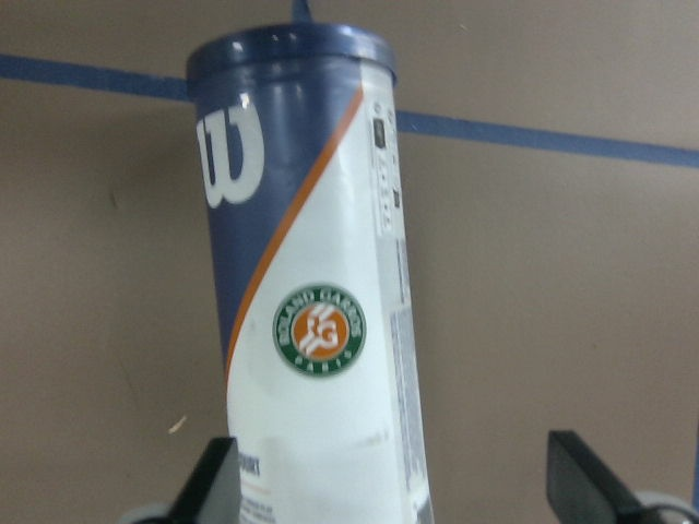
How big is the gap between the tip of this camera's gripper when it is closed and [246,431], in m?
0.05

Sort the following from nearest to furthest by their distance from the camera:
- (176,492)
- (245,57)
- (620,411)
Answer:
(245,57), (176,492), (620,411)

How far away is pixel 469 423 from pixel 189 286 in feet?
0.49

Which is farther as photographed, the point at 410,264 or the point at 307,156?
the point at 410,264

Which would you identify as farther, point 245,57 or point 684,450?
point 684,450

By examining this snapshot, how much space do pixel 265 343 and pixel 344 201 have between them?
0.165ft

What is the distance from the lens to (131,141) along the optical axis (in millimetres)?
215

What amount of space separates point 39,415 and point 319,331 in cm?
13.8

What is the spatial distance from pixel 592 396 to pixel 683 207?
0.11 m

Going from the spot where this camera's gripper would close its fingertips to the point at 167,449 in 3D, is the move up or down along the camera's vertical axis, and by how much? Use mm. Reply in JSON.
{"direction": "down", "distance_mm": 23}

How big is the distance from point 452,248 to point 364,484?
12.3 centimetres

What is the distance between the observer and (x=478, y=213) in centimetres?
24.9

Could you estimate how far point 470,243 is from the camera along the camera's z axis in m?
0.25

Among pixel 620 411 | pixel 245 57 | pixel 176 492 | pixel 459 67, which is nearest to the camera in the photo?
pixel 245 57

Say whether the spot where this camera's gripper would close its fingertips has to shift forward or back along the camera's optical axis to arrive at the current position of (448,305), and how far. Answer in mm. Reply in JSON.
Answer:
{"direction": "forward", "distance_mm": 86}

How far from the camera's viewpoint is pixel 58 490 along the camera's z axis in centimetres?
21.2

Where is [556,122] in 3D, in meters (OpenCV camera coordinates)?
(0.104, -0.071, 0.256)

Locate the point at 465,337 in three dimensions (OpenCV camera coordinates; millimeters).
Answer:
(56, 36, 249)

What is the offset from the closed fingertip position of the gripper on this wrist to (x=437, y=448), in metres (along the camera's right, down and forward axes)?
(0.030, 0.032, 0.086)

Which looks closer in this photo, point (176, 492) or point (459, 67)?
point (176, 492)

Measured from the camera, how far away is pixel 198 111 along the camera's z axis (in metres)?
0.16

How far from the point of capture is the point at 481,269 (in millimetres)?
250

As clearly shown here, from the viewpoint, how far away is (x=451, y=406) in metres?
0.25

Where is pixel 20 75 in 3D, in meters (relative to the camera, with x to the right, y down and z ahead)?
(-0.135, -0.077, 0.206)

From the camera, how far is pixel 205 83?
157 millimetres

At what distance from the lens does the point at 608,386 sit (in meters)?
0.27

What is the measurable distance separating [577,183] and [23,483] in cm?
28.9
